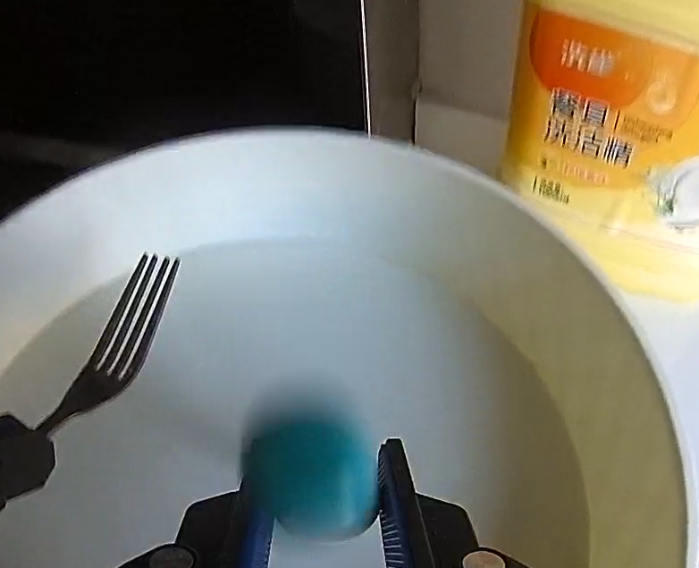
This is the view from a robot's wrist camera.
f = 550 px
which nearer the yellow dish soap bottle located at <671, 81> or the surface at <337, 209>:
the yellow dish soap bottle located at <671, 81>
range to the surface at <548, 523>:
171 mm
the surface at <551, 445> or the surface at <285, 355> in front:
the surface at <551, 445>
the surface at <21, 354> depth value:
229 mm
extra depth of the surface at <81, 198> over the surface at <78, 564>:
61 mm
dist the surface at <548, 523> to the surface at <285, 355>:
122 mm
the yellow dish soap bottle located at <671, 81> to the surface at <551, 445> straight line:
145 mm
